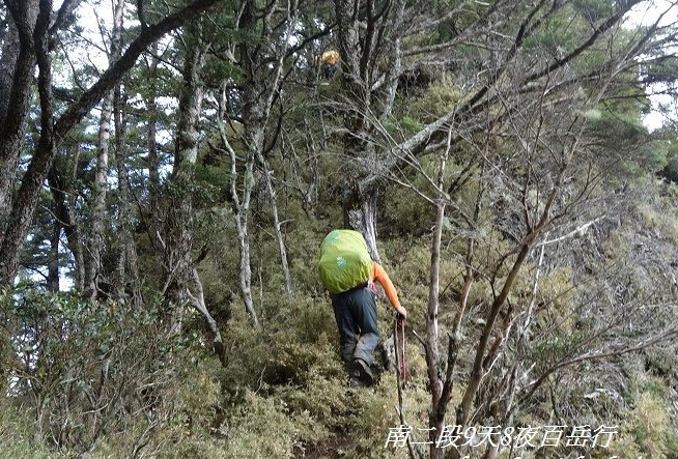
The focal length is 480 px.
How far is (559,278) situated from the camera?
559cm

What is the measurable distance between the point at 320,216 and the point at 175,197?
3.87 metres

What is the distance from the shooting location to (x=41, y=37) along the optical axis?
14.1 ft

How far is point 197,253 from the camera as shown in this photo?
6218 mm

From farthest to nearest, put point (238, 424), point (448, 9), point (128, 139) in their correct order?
point (128, 139) → point (448, 9) → point (238, 424)

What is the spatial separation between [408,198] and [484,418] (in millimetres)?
5212

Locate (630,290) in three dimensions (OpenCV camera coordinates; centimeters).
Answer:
(266, 56, 433)

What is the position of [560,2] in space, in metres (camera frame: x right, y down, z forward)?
(2.75, -2.82, 5.96)

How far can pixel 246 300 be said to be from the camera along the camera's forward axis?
21.6ft

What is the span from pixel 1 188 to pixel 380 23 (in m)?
4.61

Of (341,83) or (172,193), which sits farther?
(341,83)

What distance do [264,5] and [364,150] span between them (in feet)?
12.1

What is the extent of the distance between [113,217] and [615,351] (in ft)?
22.9

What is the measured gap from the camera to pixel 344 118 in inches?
268

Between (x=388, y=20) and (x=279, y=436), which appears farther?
(x=388, y=20)

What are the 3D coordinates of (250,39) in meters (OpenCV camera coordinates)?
(-1.00, -2.15, 5.53)

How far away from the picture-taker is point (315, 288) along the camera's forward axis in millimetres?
6939

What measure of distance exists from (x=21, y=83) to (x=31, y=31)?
0.48 metres

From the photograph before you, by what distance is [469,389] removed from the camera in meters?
2.70

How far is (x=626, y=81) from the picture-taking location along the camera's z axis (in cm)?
517

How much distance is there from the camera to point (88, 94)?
421 cm

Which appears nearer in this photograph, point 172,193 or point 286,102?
point 172,193

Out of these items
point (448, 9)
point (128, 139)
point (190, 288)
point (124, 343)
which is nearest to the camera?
point (124, 343)
